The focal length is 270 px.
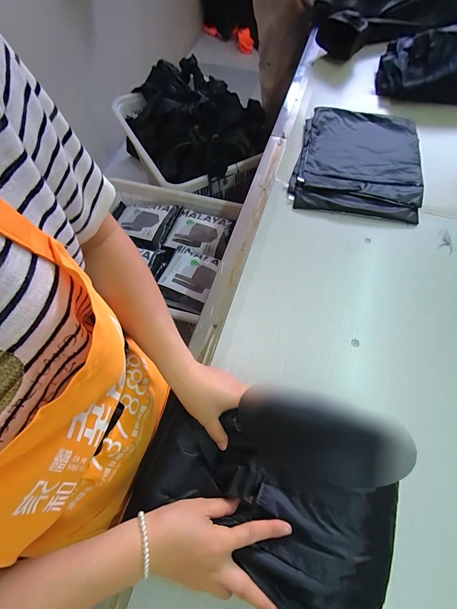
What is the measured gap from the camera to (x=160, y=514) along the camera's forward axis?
0.911ft

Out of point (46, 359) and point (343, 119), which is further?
point (343, 119)

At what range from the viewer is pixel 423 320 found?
1.667 feet

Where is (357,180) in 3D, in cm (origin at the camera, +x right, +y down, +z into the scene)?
(30.7, -29.2, 65.1)

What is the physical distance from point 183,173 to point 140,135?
0.437 metres

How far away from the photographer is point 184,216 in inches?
48.48

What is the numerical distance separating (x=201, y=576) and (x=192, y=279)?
874 mm

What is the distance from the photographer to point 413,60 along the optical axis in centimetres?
76.5

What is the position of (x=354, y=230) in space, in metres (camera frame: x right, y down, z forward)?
(0.274, -0.157, 0.588)

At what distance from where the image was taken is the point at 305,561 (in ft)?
0.859

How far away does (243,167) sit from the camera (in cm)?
132.9

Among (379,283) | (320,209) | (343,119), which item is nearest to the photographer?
(379,283)

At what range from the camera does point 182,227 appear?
119.7cm

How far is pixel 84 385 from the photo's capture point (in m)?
0.187

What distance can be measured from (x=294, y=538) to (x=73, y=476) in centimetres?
23.2

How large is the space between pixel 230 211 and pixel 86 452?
43.79 inches

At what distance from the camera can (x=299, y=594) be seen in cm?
25.6

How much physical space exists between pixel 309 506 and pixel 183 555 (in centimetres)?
14.1

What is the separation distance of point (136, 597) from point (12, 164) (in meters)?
0.533

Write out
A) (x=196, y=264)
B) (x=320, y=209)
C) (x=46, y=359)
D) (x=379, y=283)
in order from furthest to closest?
(x=196, y=264), (x=320, y=209), (x=379, y=283), (x=46, y=359)

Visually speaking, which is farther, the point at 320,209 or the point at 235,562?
the point at 320,209

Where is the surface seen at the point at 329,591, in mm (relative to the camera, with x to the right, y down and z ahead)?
(101, 284, 246)
